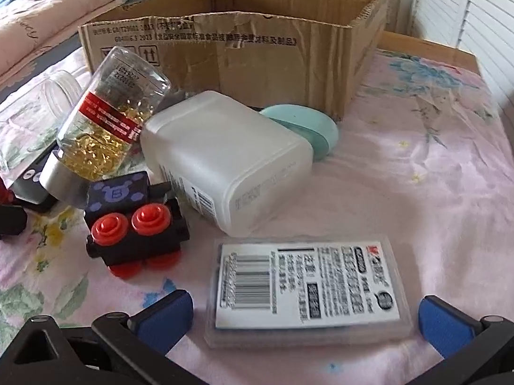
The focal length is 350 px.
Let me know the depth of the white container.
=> about 16.3 centimetres
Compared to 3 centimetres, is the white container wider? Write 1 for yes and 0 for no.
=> 1
